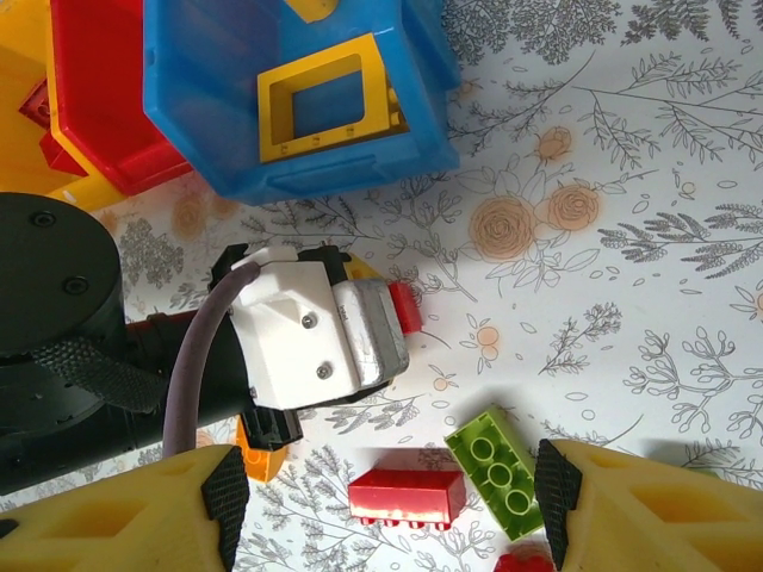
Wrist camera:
> Is the green brick at (x=501, y=468) neither right of the centre nor in the exact middle of the photo?
no
> For someone facing the lens head-on, which arm, left or right, could reach the green brick at (x=501, y=468) without crossing their body?
left
